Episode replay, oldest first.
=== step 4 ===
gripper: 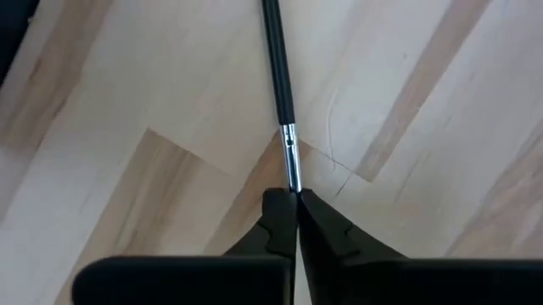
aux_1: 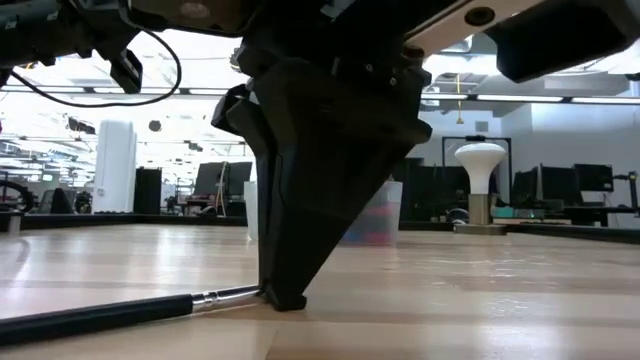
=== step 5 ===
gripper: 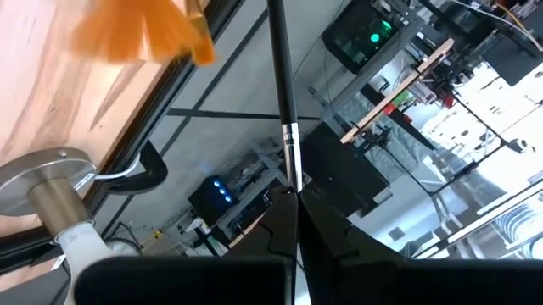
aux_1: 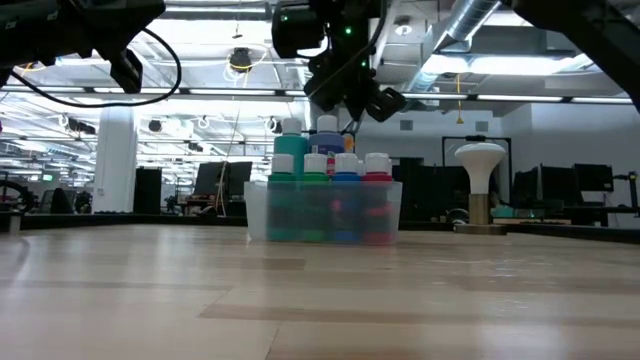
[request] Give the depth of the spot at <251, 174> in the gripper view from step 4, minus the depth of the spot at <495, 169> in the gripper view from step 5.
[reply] -322.1 centimeters.
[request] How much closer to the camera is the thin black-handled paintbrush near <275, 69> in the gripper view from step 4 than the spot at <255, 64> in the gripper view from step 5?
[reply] 214.0 centimeters.
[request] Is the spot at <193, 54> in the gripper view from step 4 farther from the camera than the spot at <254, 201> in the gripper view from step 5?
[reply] No.
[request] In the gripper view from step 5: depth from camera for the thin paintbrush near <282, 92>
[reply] 10.0 centimeters.
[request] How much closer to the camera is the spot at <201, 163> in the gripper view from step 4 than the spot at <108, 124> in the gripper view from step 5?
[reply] 22.3 centimeters.
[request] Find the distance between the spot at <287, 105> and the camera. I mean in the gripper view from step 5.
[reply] 10.1 centimeters.
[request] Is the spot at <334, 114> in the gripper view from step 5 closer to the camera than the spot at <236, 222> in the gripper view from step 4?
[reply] No.
